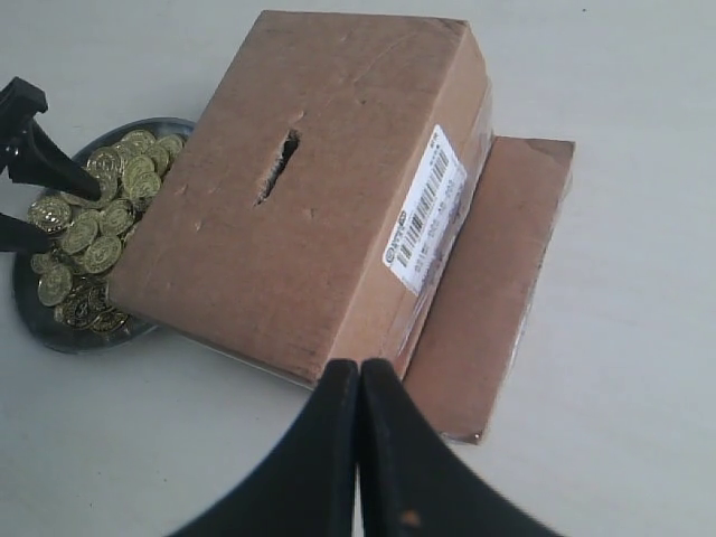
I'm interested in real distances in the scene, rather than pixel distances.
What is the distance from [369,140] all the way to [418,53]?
0.055 meters

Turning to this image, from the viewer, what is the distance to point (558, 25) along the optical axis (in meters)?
0.399

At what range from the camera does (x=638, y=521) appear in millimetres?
260

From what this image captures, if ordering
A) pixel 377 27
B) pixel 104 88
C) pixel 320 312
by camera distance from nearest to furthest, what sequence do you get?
pixel 320 312 → pixel 377 27 → pixel 104 88

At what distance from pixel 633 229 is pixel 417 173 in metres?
0.145

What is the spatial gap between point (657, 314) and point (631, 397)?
1.85 inches

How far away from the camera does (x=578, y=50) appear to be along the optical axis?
15.11 inches

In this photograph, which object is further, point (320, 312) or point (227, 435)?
point (227, 435)

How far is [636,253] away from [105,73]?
1.623 feet

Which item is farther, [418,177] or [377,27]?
[377,27]

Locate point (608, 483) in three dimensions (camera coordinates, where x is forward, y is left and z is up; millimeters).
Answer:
(271, -122, -115)

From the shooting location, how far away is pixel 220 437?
1.125 feet

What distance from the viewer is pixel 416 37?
28.6 centimetres

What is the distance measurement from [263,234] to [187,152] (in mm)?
78

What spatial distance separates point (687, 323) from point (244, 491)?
289 mm

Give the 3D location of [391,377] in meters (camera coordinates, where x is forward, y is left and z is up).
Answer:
(0.106, -0.007, -0.025)

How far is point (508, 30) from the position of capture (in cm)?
41.1

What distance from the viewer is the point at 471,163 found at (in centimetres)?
30.9

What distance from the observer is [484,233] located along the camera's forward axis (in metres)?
0.340

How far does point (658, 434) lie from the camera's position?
273 mm

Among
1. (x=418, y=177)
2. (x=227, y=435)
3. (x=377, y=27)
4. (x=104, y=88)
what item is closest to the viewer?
(x=418, y=177)

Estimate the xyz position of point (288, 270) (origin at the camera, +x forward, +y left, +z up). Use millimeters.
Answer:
(251, 31, -10)

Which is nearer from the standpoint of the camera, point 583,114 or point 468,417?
point 468,417
